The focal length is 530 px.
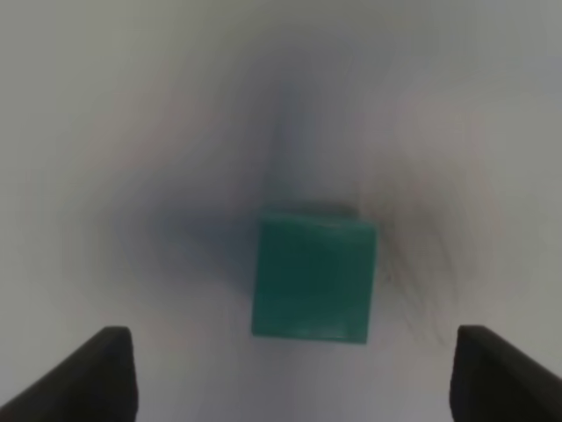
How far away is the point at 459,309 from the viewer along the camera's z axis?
0.207 metres

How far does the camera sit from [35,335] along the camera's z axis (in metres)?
0.210

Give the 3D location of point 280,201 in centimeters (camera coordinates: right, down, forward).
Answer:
(0.0, -0.2, 20.3)

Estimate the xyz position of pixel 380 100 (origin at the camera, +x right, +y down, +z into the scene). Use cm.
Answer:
(3.7, -4.0, 19.9)

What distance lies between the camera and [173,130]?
0.201 metres

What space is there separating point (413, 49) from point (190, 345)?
140 mm

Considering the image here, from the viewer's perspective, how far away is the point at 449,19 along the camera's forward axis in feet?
0.641

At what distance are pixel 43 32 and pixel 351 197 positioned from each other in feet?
0.422

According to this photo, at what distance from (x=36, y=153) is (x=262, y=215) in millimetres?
88

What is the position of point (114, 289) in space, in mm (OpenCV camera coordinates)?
(-64, 32, 207)

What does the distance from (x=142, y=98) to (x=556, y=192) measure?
15.8 cm

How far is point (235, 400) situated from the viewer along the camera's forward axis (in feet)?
0.695

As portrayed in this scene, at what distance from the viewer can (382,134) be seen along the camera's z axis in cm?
20.0

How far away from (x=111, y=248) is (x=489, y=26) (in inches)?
6.39

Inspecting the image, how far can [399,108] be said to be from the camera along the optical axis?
19.9 centimetres

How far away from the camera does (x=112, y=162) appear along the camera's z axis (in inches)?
7.95

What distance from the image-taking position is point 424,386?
211 millimetres

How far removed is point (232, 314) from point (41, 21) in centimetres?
12.9
